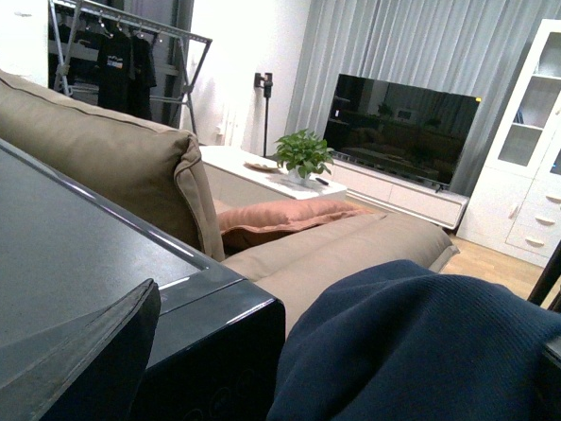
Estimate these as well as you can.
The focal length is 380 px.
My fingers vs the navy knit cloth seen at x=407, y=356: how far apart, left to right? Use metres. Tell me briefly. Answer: About 0.022 meters to the right, I think.
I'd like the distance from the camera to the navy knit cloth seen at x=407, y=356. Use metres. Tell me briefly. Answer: Approximately 0.090 meters.
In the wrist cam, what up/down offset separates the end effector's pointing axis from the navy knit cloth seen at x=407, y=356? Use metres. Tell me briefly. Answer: Should be 0.005 meters down.
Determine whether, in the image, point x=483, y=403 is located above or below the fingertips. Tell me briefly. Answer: In the image, point x=483, y=403 is below the fingertips.
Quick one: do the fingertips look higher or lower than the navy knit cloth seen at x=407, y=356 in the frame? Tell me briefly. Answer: The fingertips are higher in the frame.
